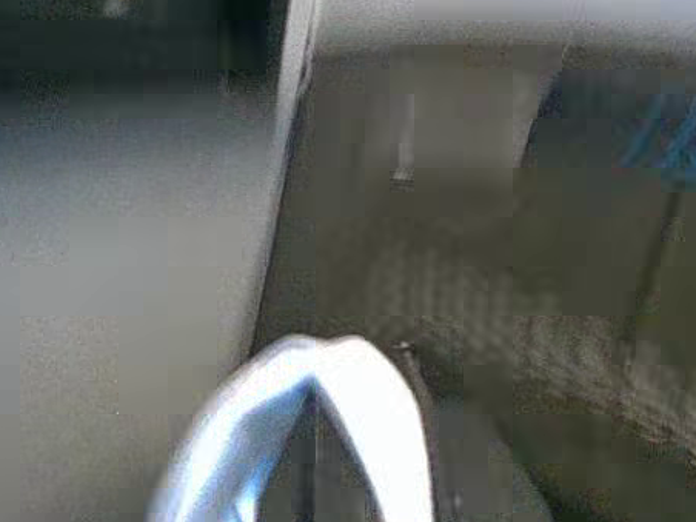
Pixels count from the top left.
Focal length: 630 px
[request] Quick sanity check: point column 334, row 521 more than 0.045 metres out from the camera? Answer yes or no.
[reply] yes
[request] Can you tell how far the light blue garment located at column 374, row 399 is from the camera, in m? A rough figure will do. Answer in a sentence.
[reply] From where the picture was taken, the light blue garment located at column 374, row 399 is about 0.09 metres away.
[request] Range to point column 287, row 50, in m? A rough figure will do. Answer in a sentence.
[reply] The estimated depth of point column 287, row 50 from the camera is 0.54 metres.
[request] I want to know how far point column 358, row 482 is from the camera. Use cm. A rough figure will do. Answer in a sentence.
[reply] From where the picture was taken, point column 358, row 482 is about 8 centimetres away.
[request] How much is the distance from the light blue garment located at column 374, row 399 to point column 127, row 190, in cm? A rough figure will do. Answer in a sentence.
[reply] distance from the light blue garment located at column 374, row 399 to point column 127, row 190 is roughly 42 centimetres
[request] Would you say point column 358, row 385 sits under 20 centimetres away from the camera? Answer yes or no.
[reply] yes
